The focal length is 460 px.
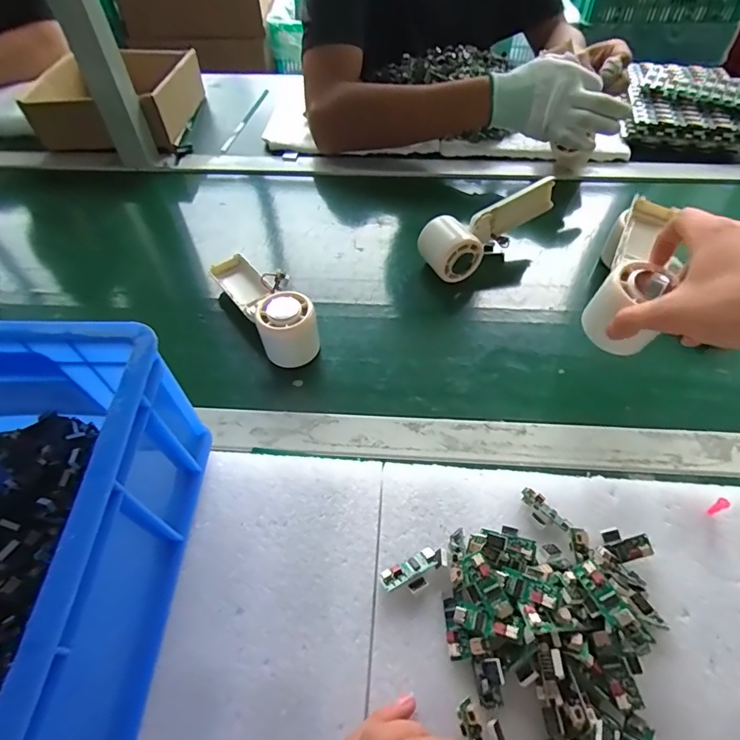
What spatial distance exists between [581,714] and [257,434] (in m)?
0.299

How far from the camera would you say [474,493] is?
1.121ft

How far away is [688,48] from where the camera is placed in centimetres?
201.2

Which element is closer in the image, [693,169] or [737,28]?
[693,169]

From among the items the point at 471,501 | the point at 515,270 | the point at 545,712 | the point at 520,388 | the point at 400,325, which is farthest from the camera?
the point at 515,270

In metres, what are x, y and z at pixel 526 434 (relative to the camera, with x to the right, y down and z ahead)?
(0.138, 0.057, 0.406)

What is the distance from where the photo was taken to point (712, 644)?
0.286 meters

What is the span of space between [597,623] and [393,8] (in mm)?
847

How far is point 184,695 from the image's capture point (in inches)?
10.66

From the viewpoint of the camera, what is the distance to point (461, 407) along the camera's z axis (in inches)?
16.93

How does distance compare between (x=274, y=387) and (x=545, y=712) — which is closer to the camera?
(x=545, y=712)

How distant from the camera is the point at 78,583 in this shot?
20.1cm

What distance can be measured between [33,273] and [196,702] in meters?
1.157

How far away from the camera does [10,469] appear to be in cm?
33.7

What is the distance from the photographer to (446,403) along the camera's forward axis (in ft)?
1.421

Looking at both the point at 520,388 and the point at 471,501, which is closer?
the point at 471,501

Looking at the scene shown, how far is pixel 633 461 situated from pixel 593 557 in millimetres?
130

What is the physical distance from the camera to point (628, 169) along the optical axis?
0.677m

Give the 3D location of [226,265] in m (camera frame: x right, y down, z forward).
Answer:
(-0.162, -0.117, 0.521)

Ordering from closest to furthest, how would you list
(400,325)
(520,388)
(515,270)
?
1. (520,388)
2. (400,325)
3. (515,270)

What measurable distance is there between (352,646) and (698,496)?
271 millimetres

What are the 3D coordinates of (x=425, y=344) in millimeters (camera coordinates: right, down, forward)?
(57, -26, 472)

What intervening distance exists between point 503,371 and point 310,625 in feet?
0.923
